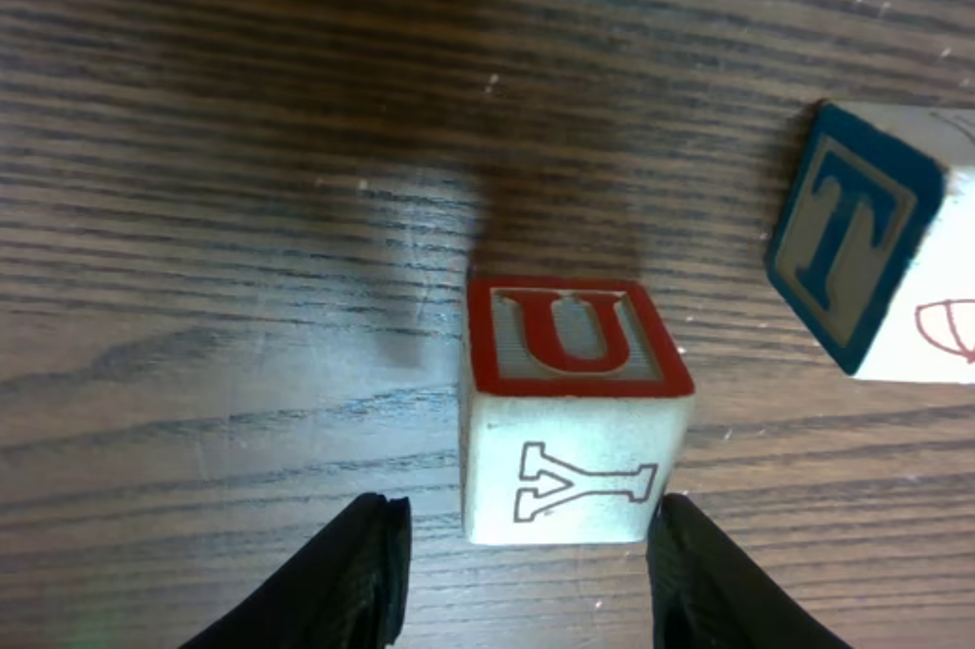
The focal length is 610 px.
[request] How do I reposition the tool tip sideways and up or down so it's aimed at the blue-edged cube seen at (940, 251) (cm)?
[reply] 5.1 cm to the right; 4.8 cm up
